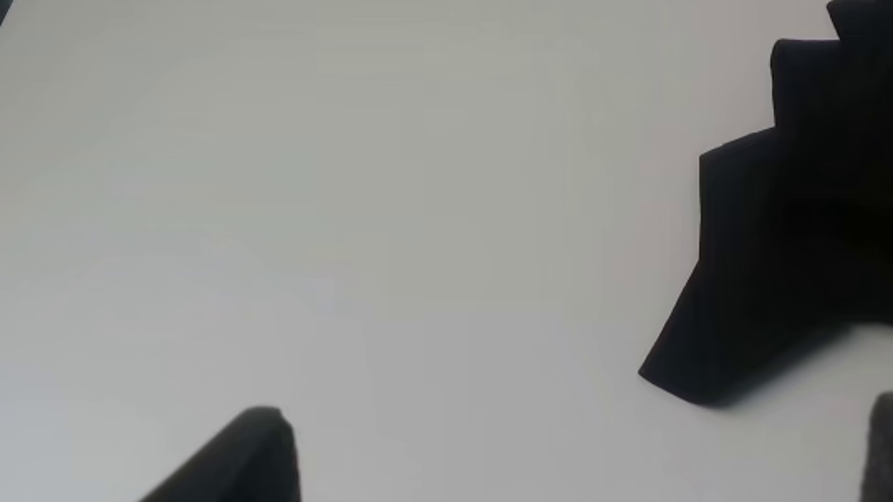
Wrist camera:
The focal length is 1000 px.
Could you tell me how far to the left or right the single black T-shirt @ 862,222 is from the fingers?

Right 145 mm.

So how far away from us is the single black T-shirt @ 862,222 in this picture?

458 mm.

